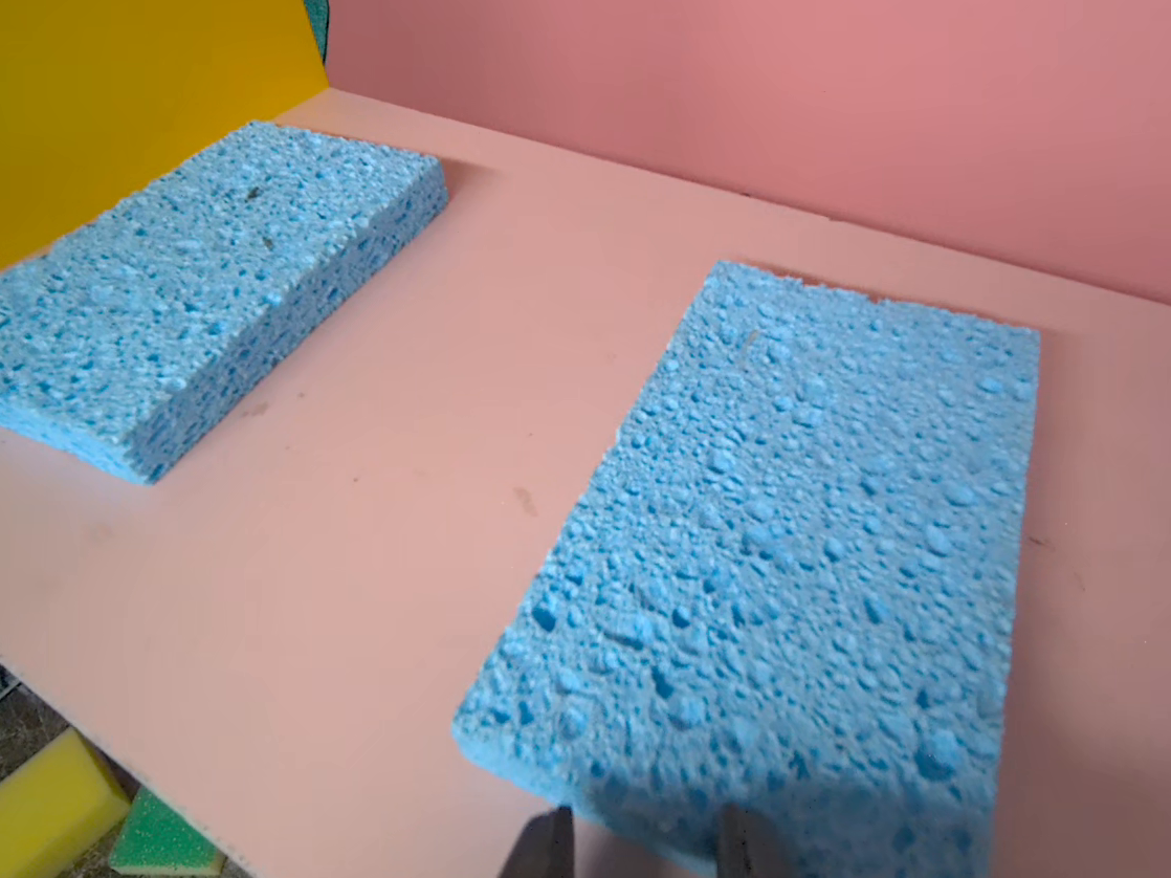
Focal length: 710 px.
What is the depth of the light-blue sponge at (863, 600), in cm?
11.4
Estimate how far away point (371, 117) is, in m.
0.27
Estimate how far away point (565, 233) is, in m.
0.21
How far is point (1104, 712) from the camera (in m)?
0.12
